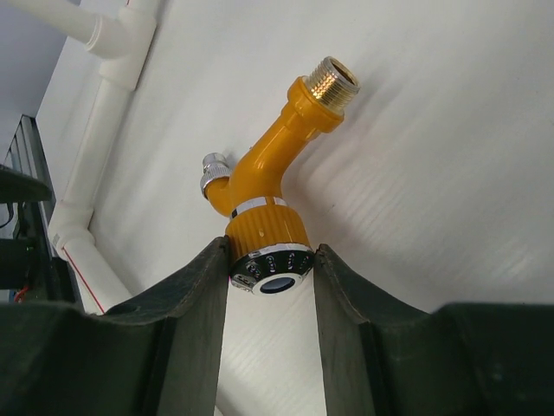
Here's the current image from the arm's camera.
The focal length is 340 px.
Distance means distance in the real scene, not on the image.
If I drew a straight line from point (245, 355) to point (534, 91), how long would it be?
Roughly 18.4 centimeters
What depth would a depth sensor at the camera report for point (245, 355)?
Roughly 19.3 centimeters
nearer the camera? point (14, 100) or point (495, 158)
Point (495, 158)
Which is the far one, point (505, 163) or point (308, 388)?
Point (308, 388)
